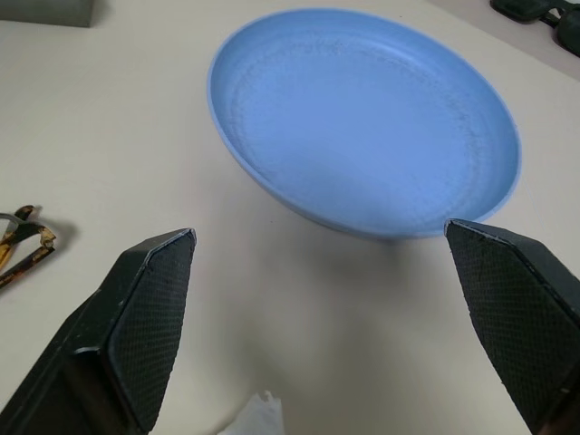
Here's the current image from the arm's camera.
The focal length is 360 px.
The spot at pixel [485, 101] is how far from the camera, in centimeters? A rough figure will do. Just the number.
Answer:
25
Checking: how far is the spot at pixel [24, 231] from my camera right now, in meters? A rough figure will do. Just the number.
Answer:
0.16
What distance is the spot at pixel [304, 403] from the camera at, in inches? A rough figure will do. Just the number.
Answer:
6
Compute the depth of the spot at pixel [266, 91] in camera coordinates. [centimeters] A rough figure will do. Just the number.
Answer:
24
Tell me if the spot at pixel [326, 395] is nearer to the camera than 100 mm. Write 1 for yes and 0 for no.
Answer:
0
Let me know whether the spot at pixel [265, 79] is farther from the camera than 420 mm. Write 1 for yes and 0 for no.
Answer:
0
